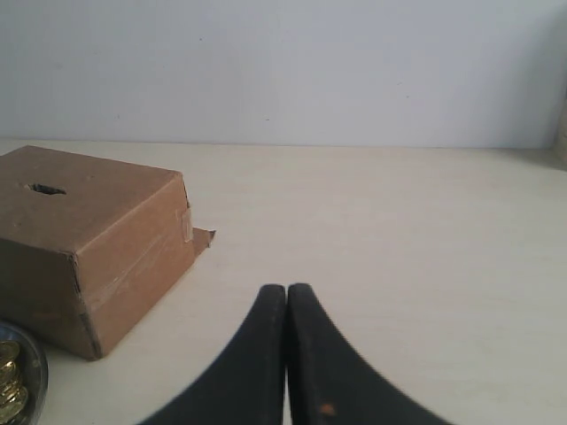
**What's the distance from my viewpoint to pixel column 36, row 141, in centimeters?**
Roughly 74.6 cm.

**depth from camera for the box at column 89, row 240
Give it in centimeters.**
Roughly 30.6 cm.

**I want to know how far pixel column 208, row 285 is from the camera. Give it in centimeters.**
Roughly 41.7 cm.

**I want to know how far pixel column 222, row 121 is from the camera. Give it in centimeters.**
Roughly 69.3 cm.

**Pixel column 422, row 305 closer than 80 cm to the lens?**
Yes.

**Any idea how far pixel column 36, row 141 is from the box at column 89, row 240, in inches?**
Roughly 21.1 in.

